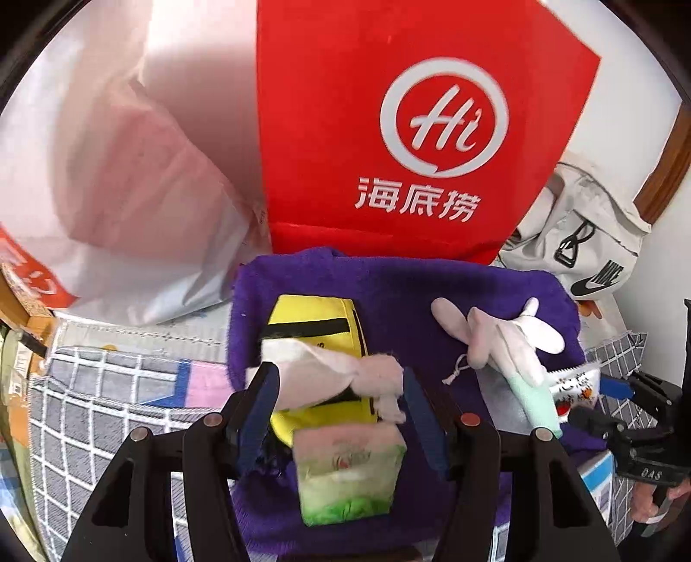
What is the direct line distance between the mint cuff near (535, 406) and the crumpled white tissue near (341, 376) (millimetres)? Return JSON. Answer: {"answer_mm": 163}
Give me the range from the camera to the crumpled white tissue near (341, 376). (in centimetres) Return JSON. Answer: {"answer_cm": 14.4}
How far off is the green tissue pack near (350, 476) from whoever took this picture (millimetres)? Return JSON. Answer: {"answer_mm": 105}
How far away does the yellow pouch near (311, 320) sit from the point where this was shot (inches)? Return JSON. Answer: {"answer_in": 7.0}
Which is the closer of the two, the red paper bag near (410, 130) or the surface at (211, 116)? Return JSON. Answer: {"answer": "red paper bag near (410, 130)"}
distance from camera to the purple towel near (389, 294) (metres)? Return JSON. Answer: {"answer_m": 0.218}
